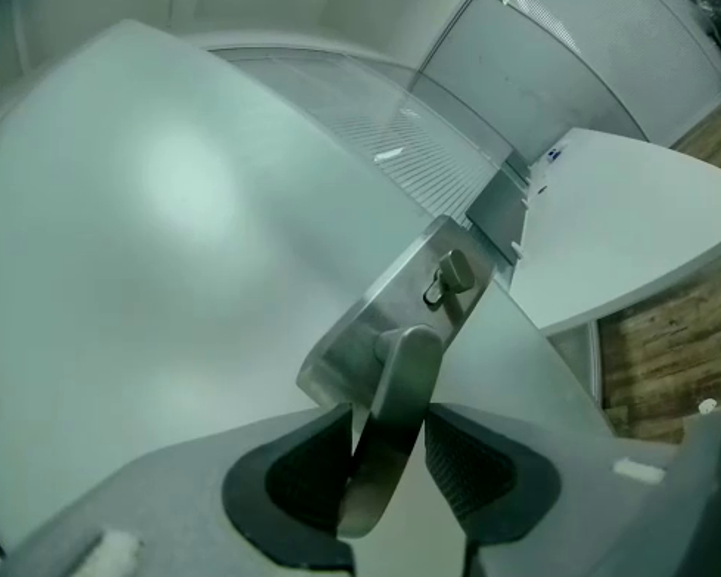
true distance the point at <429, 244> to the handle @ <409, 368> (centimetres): 8.4
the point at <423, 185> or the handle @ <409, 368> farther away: point at <423, 185>
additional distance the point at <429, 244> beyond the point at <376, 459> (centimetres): 6.1
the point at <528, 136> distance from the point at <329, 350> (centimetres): 239.7
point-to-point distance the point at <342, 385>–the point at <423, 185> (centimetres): 65.0
